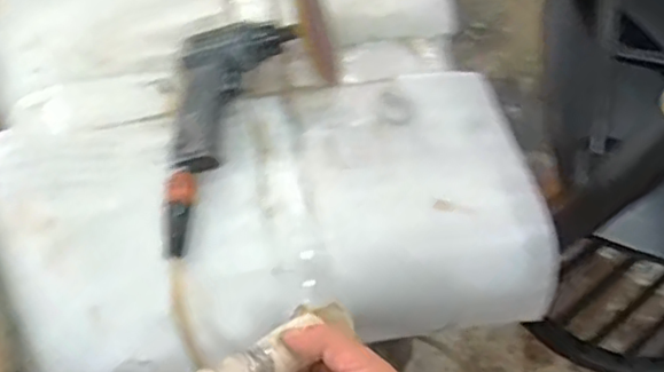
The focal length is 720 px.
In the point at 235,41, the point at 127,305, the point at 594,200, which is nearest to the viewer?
the point at 127,305

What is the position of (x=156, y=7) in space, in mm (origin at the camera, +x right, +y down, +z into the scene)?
(-188, -192, 761)

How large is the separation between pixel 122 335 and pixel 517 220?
0.36 m

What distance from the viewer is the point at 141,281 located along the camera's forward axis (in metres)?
0.62

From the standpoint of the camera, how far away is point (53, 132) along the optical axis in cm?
68.5

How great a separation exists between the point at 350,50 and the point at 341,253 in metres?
0.22

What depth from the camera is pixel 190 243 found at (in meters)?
0.63

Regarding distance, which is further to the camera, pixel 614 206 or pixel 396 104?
pixel 614 206

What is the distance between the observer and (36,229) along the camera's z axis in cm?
63.6

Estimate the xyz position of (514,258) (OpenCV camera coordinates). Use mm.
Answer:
(167, 66, 656)

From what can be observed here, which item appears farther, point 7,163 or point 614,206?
point 614,206

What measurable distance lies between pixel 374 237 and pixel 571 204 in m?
0.30

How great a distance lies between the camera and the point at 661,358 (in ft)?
3.71

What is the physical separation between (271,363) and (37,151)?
13.88 inches

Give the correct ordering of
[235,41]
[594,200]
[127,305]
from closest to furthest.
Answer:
1. [127,305]
2. [235,41]
3. [594,200]

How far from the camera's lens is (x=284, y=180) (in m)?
0.67

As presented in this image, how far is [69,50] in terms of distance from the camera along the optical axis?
0.73m

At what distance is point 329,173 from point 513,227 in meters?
0.17

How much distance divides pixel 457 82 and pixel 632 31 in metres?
0.29

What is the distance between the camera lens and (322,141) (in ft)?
2.22

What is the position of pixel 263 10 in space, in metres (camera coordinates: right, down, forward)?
(-0.073, -0.186, 0.753)

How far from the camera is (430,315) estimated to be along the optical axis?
669 millimetres
